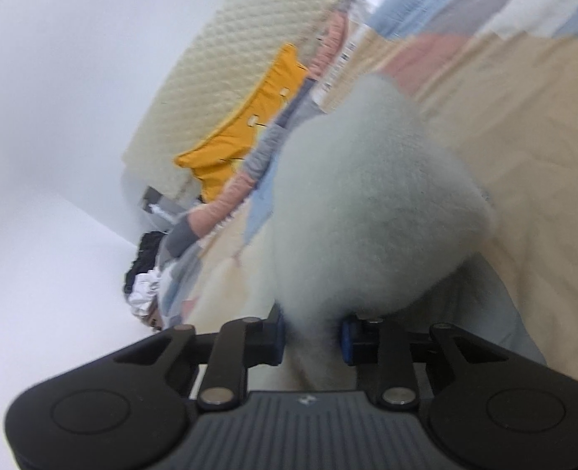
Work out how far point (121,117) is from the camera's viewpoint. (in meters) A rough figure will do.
1.35

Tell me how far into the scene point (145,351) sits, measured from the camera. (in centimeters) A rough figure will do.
8

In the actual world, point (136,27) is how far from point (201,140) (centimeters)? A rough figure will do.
69

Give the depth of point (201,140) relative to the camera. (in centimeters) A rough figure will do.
130

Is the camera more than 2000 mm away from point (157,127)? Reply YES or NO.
NO

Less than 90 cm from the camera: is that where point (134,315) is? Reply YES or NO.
NO

